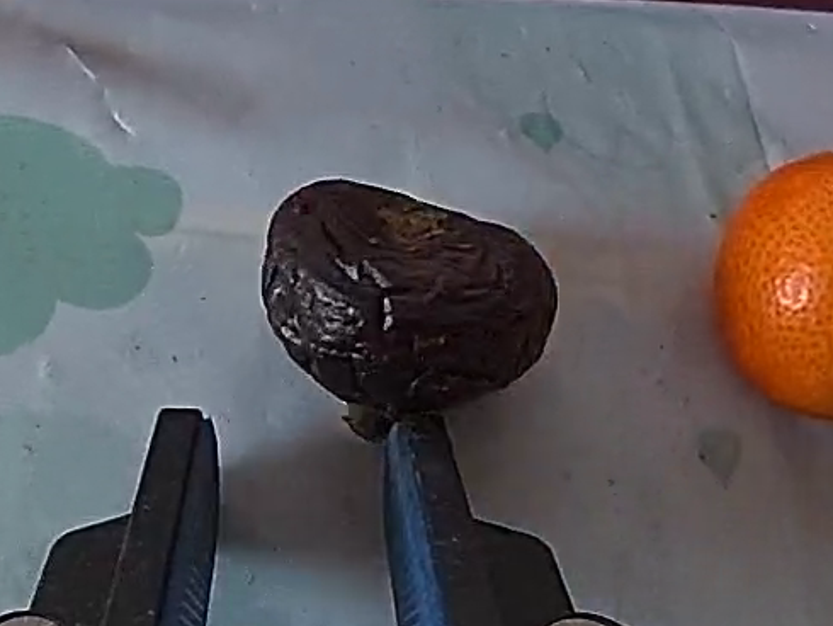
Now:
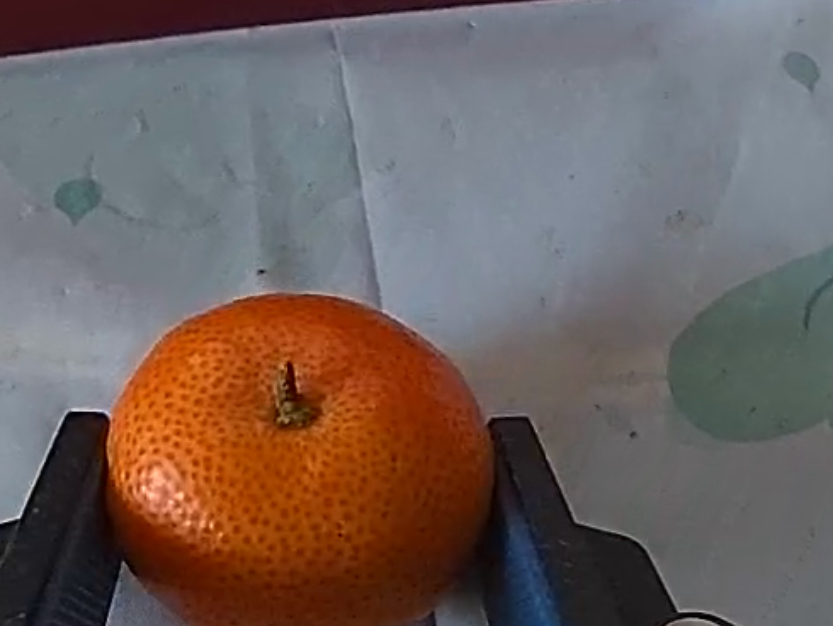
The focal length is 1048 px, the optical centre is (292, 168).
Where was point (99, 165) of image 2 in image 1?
[553, 103]
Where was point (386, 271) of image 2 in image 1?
hidden
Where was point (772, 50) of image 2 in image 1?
out of view
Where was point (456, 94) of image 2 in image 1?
[816, 82]
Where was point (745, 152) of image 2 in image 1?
out of view
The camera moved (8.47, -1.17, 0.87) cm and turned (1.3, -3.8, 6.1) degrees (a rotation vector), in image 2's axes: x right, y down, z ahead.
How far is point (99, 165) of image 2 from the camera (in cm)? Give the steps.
Match in image 1: (553, 103)
Lens distortion: small
With the camera's turn undone = (553, 103) rotated by (-1.3, 3.8, -6.1) degrees = (620, 94)
Parallax in x = 620 - 99 = 521 px
Pixels from centre = 620 - 292 = 328 px
Depth = (focal length * move right - pixels from centre * move ahead) / parallax = (1048 * 8.47 - 328 * 0.87) / 521 = (8876.56 - 285.36) / 521 = 8591.2 / 521 = 16.5 cm
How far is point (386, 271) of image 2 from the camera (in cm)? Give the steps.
Match in image 1: hidden, so can't triangulate
Depth by eye: about 14.9 cm
